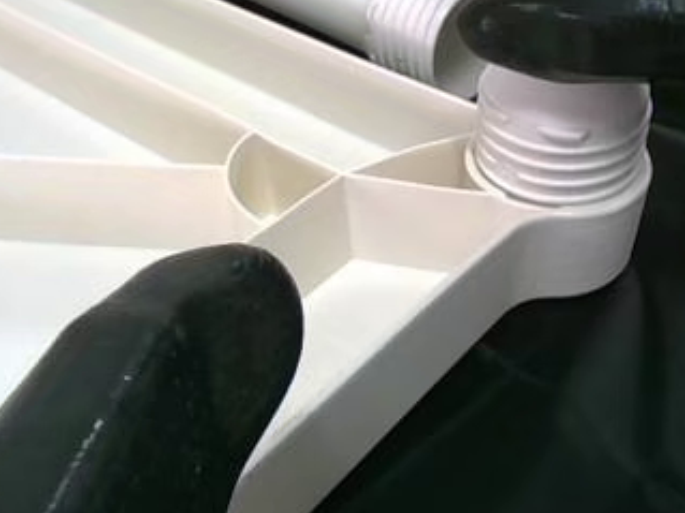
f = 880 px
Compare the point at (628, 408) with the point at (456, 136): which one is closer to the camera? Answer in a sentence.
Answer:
Of the point at (628, 408) and the point at (456, 136), the lower depth value goes to the point at (628, 408).
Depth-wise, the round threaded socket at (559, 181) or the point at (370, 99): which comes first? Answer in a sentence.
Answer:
Comparing the round threaded socket at (559, 181) with the point at (370, 99), the nearer to the camera is the round threaded socket at (559, 181).
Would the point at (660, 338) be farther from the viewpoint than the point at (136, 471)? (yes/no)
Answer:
Yes
